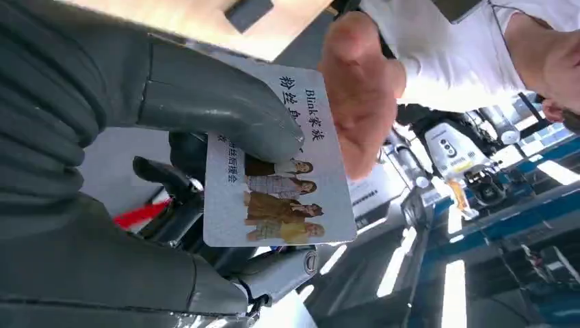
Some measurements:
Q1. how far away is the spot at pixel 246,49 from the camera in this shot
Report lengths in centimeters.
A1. 65.8 cm.

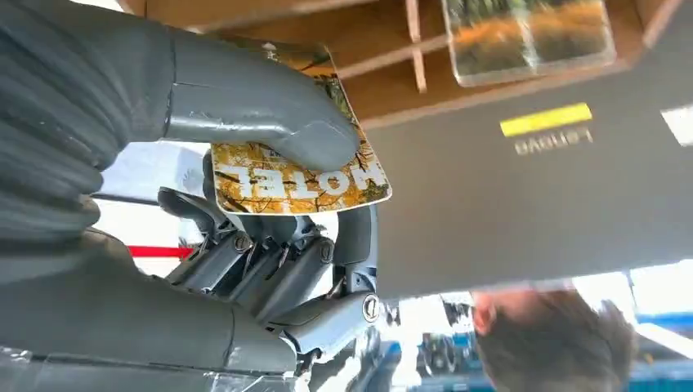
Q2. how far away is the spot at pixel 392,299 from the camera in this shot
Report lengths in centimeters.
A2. 29.3 cm.

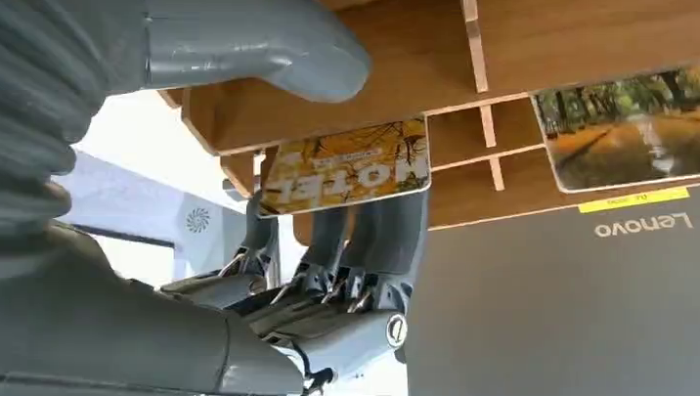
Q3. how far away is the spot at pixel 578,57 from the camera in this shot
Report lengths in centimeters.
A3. 11.5 cm.

